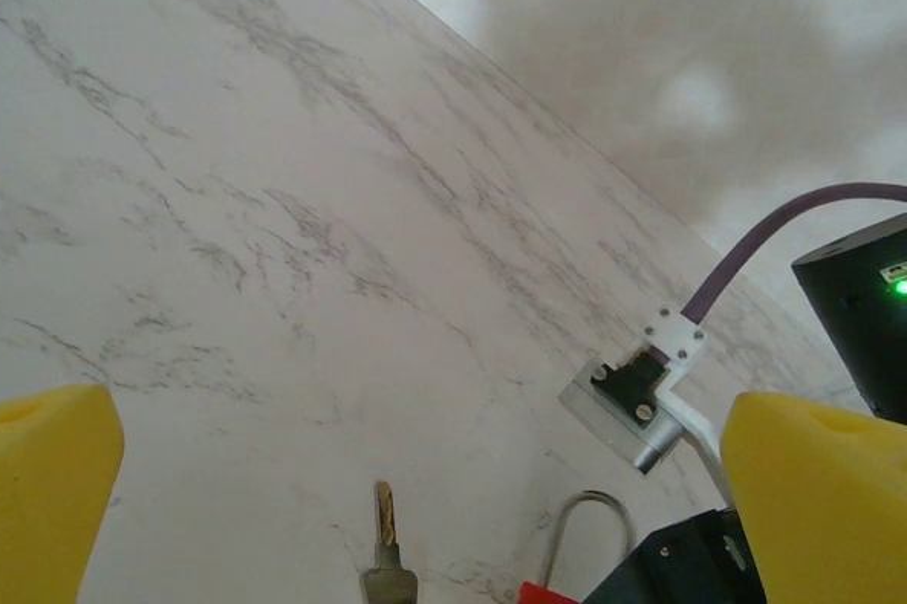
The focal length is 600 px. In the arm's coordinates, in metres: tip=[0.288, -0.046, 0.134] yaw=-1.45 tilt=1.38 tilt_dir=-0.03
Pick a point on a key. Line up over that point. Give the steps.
Key: at (395, 580)
Where the gripper would land: (136, 594)
Offset right in the picture ≈ 0.088 m
Offset up in the picture ≈ 0.021 m
Picture right, in the arm's axes = (cos(yaw), sin(yaw)) = (cos(-1.45), sin(-1.45)) = (0.121, -0.993)
Picture up, in the arm's axes = (-sin(yaw), cos(yaw)) = (0.993, 0.121)
Move = offset right × picture right + offset up × picture up = 0.088 × (0.121, -0.993) + 0.021 × (0.993, 0.121) = (0.032, -0.085) m
New position = tip + move = (0.288, -0.046) + (0.032, -0.085) = (0.320, -0.131) m
Distance to move = √(0.032² + (-0.085)²) = 0.091 m
Lined up already (within 0.02 m)? 0.091 ≥ 0.02, so no
